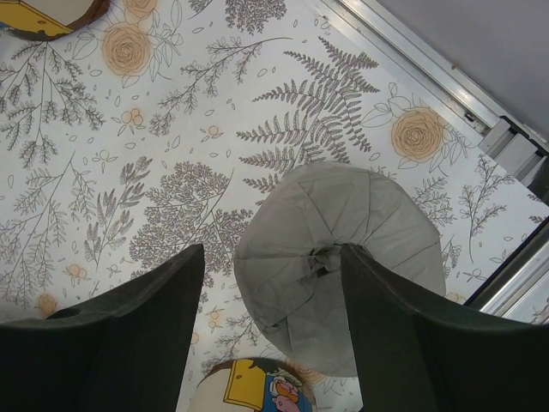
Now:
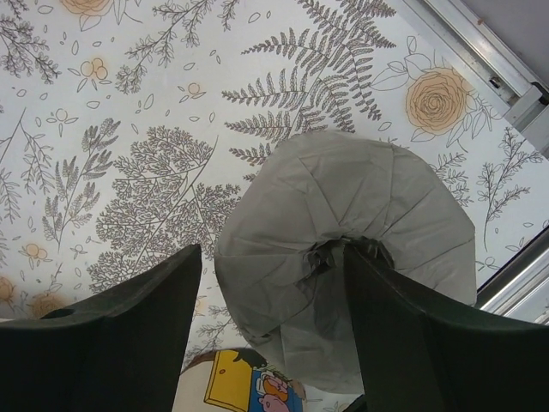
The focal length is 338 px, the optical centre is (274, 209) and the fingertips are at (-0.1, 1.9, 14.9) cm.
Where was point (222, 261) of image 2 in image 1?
[239, 265]
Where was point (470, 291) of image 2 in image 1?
[440, 285]
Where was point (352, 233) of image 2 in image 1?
[342, 240]
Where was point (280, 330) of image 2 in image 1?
[287, 320]
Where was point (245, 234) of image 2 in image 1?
[257, 243]
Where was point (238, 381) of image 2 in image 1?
[254, 384]
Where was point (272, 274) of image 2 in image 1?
[279, 274]
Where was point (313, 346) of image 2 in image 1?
[315, 333]
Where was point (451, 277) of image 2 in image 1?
[424, 274]
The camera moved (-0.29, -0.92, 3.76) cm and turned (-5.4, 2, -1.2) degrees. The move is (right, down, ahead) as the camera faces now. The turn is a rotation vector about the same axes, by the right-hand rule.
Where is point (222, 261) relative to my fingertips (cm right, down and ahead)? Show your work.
Same point in image 1: (239, 265)
Lens distortion: small
Corrected for the turn = (239, 265) rotated by (5.4, -2, 1.2) degrees = (227, 232)
Parallax in y = 232 - 261 = -29 px
Pixels from centre = 232 - 209 = 23 px
Depth = (focal length × move down - pixels from centre × move ahead) / parallax = (338 × (-0.92) - 23 × 3.76) / (-29) = (-310.96 - 86.48) / (-29) = -397.44 / (-29) = 13.7 cm
Right of the camera = (x - centre x) × depth / focal length = (222 - 274) × 13.7 / 338 = -2.1 cm
Down from the camera = (y - centre y) × depth / focal length = (261 - 209) × 13.7 / 338 = 2.1 cm
Offset = (right, down, depth) - fingertips = (-2.1, 2.1, 13.7) - (-0.1, 1.9, 14.9) = (-2.0, 0.2, -1.2) cm
Is that point where the fingertips would close? yes
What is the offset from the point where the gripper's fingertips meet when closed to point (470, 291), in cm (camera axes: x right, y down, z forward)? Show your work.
Same point in image 1: (440, 285)
Lens distortion: small
Corrected for the turn = (440, 285) rotated by (5.4, -2, 1.2) degrees = (422, 254)
Parallax in x = 422 - 470 = -48 px
Pixels from centre = 422 - 274 = 148 px
Depth = (focal length × move right - pixels from centre × move ahead) / parallax = (338 × (-0.29) - 148 × 3.76) / (-48) = (-98.02 - 556.48) / (-48) = -654.5 / (-48) = 13.6 cm
Right of the camera = (x - centre x) × depth / focal length = (470 - 274) × 13.6 / 338 = 7.9 cm
Down from the camera = (y - centre y) × depth / focal length = (291 - 209) × 13.6 / 338 = 3.3 cm
Offset = (right, down, depth) - fingertips = (7.9, 3.3, 13.6) - (-0.1, 1.9, 14.9) = (8.0, 1.4, -1.3) cm
Is that point where the fingertips would close? no
